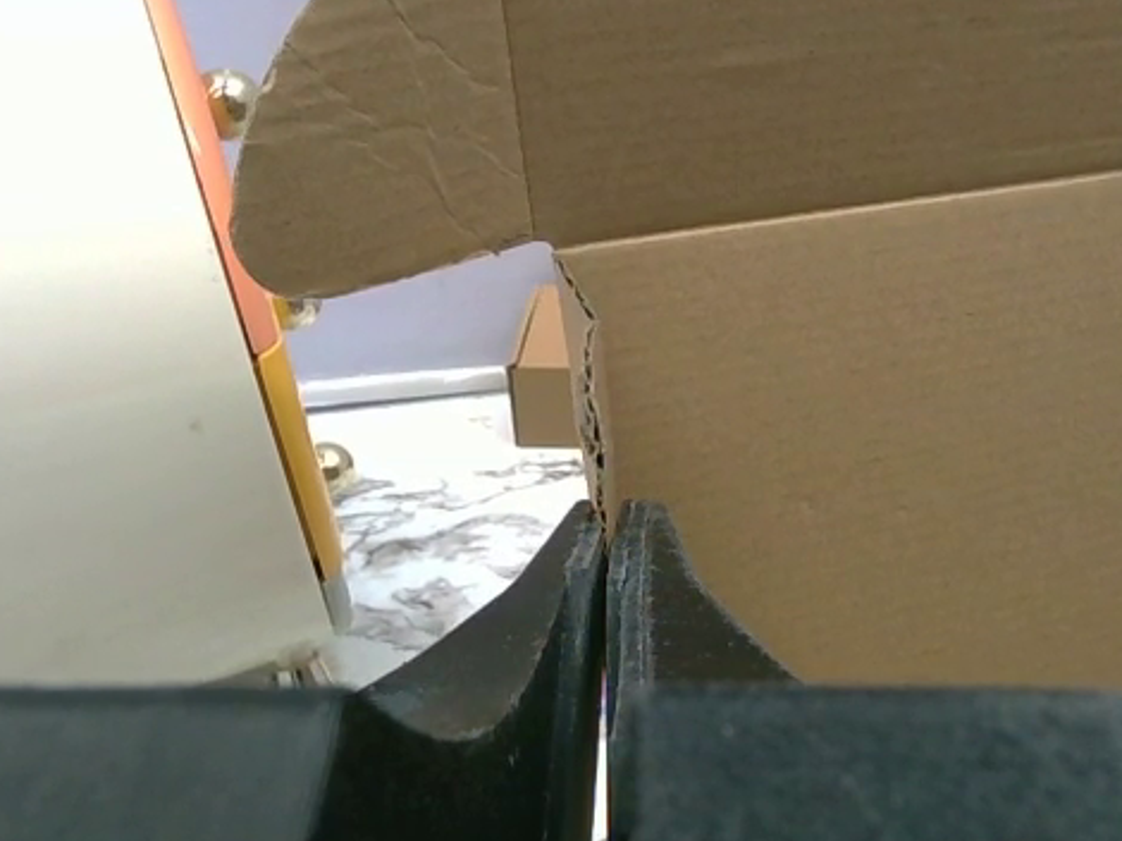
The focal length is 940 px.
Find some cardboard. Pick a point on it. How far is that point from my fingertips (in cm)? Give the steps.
Where the fingertips would meet: at (617, 523), depth ≈ 14.9 cm
Cardboard: at (540, 364), depth ≈ 47.7 cm
Ahead = object depth − fingertip depth = 47.7 − 14.9 = 32.8 cm
Right of the fingertips ≈ -5.5 cm
Down from the fingertips ≈ -4.0 cm
Straight-line distance = √(ahead² + right² + down²) = √(32.8² + (-5.5)² + (-4.0)²) = 33.5 cm
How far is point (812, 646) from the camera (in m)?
0.200
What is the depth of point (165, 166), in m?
0.224
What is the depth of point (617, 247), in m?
0.161
